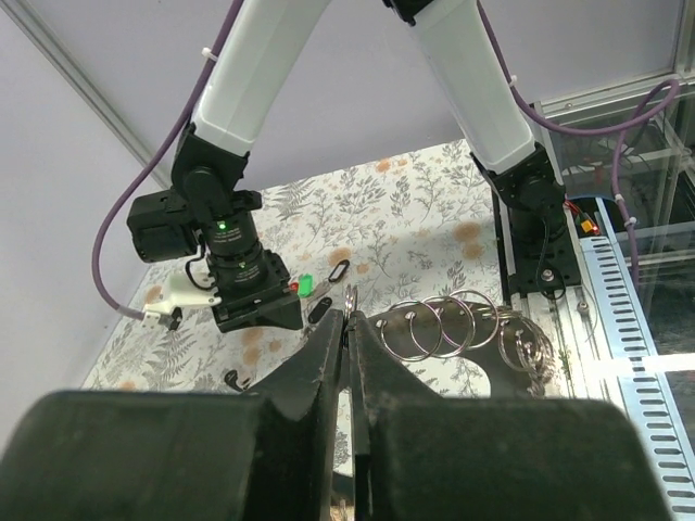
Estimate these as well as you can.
**Question:** What's the range from the camera to the point at (662, 181) in centimetres?
**Answer:** 77.5 cm

**Question:** How far off is the point at (325, 327) from whoever took this picture in centimetres?
**Answer:** 12.5 cm

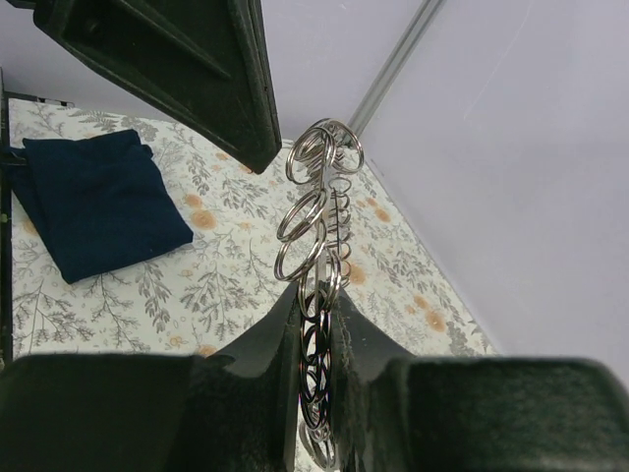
**Question:** What's the range from the camera to the point at (353, 124) in centimetres?
**Answer:** 99.4 cm

**Question:** How far off is the point at (399, 211) from whoever took this picture in centimetres?
**Answer:** 88.3 cm

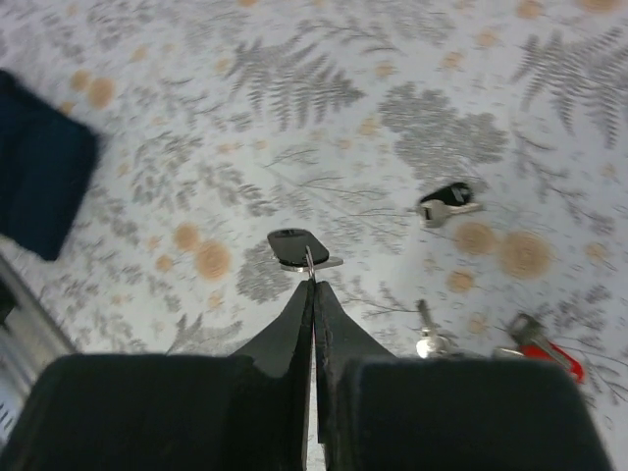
**Question:** What's the range from the camera to the point at (317, 112) in centimetres?
**Answer:** 38.1 cm

**Question:** How far off is the point at (552, 104) from whoever took this picture in centimetres?
**Answer:** 32.4 cm

